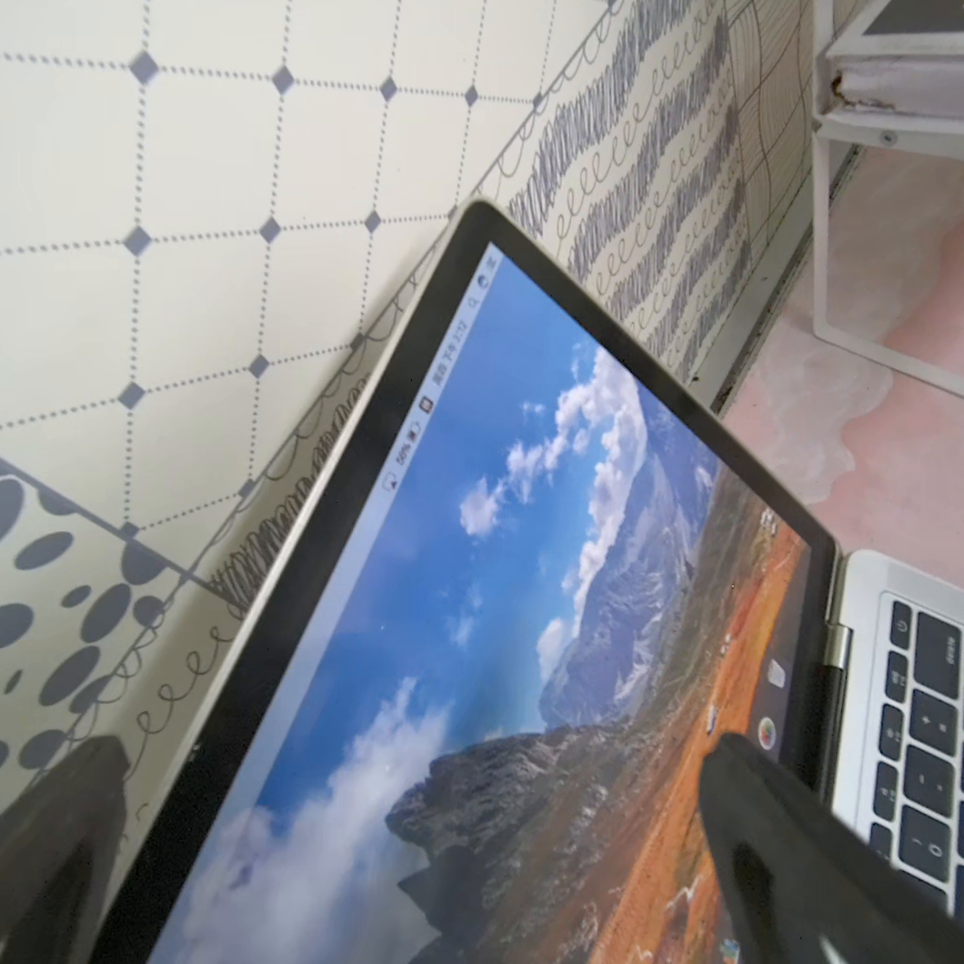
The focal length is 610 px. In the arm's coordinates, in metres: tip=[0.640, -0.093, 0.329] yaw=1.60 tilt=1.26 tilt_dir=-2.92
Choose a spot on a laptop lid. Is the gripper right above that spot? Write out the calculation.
Laptop lid: pixel (549, 589)
Where the gripper would land: (633, 873)
Offset right in the picture ≈ 0.006 m (measured in the arm's xy plane; from this camera angle, the point appears left of the landing spot)
Offset up in the picture ≈ 0.055 m
Picture right, in the arm's axes = (cos(yaw), sin(yaw)) = (cos(1.60), sin(1.60)) = (-0.029, 1.000)
Picture up, in the arm's axes = (-sin(yaw), cos(yaw)) = (-1.000, -0.029)
Move = offset right × picture right + offset up × picture up = 0.006 × (-0.029, 1.000) + 0.055 × (-1.000, -0.029) = (-0.055, 0.004) m
New position = tip + move = (0.640, -0.093) + (-0.055, 0.004) = (0.585, -0.089) m
Distance to move = √((-0.055)² + 0.004²) = 0.055 m
Lined up (within 0.02 m)? 0.055 ≥ 0.02, so no
